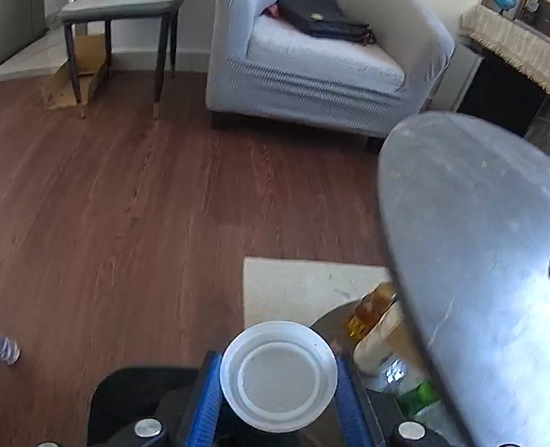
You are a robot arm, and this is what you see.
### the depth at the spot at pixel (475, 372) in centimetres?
13.6

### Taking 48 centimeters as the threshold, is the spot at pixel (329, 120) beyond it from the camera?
yes

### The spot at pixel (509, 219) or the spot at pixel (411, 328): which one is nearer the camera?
spot at pixel (411, 328)

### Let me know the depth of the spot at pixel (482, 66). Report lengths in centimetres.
123.5

